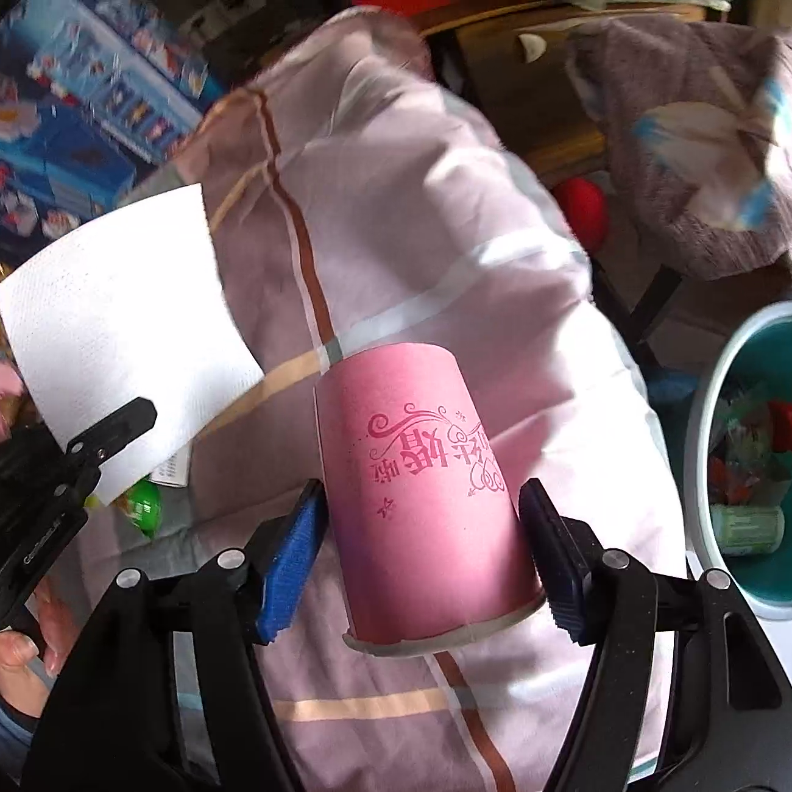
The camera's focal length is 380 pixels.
Width across the paper cup near (435, 557), please. Answer: Best guess: 5 centimeters.
Checking: how far is the paper cup near (435, 557) from my camera right now? Answer: The paper cup near (435, 557) sits about 8 centimeters away.
